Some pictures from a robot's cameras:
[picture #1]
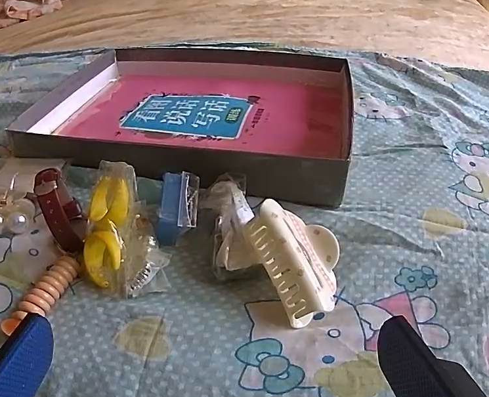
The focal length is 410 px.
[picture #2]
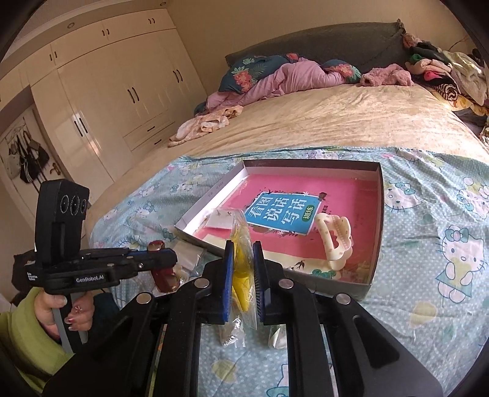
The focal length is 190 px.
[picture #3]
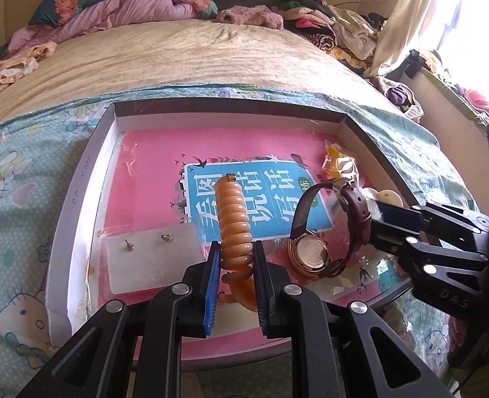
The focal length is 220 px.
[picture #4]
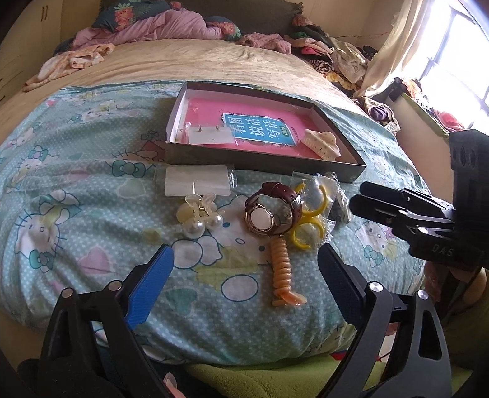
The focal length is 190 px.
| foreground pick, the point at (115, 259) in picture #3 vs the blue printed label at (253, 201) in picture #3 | The point at (115, 259) in picture #3 |
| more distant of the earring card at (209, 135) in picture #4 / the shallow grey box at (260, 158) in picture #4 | The earring card |
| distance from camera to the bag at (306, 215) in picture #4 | 190 millimetres |
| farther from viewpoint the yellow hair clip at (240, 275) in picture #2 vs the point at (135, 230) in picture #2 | The point at (135, 230) in picture #2 |
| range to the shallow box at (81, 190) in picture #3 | 124 millimetres |
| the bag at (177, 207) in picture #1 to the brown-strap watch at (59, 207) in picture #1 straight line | 78 millimetres |
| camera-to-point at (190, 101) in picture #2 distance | 2507 millimetres |
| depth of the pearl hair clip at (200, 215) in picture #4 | 177 millimetres |
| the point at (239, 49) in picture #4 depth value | 895 millimetres |
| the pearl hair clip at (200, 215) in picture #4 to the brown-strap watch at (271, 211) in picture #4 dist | 86 millimetres |
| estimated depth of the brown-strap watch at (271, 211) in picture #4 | 223 millimetres |
